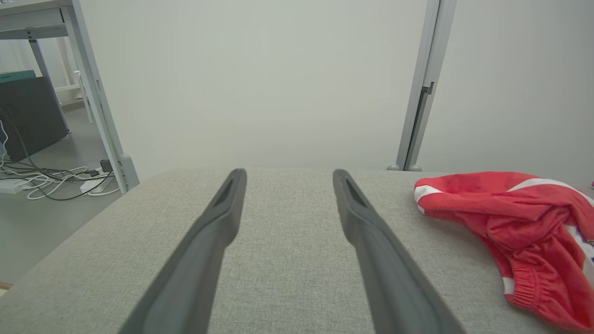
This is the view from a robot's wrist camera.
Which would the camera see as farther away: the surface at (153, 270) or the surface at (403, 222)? Out of the surface at (153, 270) and the surface at (403, 222), the one further from the camera is the surface at (403, 222).
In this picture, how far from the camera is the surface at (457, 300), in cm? The range from the camera to the surface at (457, 300) is 20.6 centimetres.
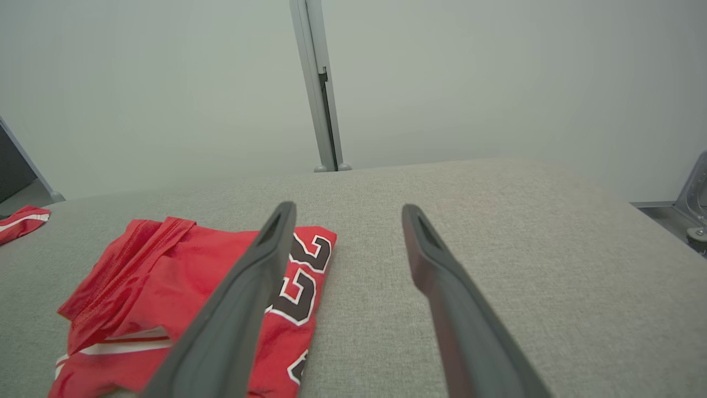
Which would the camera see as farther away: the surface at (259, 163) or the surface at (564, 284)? Out of the surface at (259, 163) and the surface at (564, 284), the one further from the camera is the surface at (259, 163).
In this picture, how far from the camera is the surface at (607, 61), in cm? The range from the camera to the surface at (607, 61) is 58.0 centimetres.
